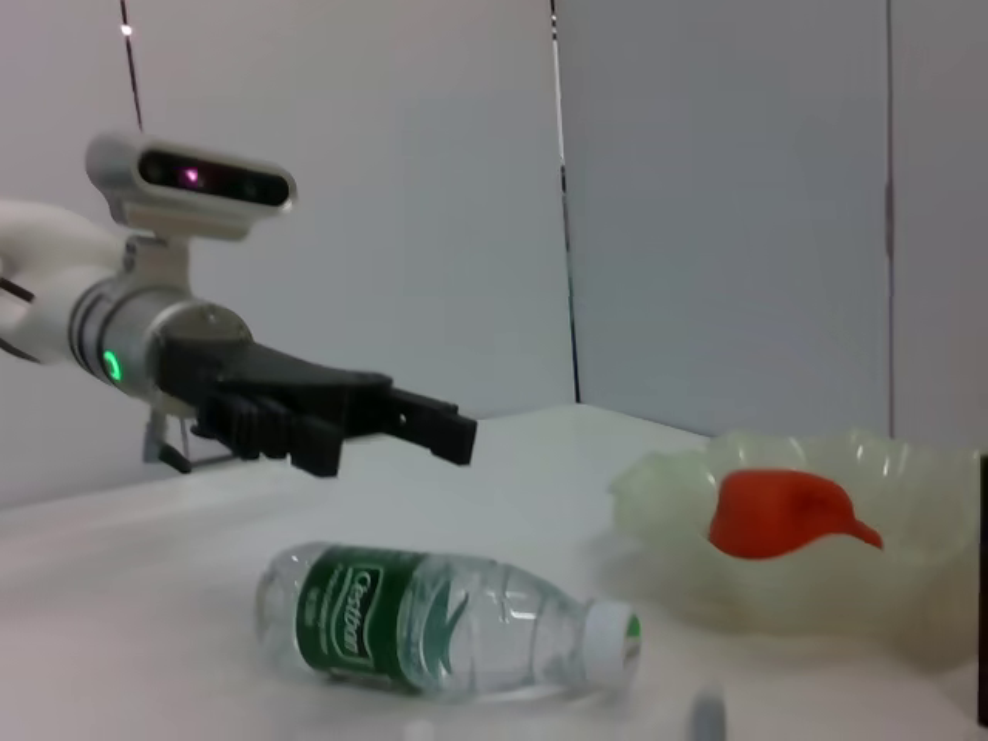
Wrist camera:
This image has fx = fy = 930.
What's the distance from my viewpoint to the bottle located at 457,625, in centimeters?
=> 39.6
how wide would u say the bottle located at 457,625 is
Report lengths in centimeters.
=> 5.9
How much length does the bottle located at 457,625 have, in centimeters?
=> 17.9
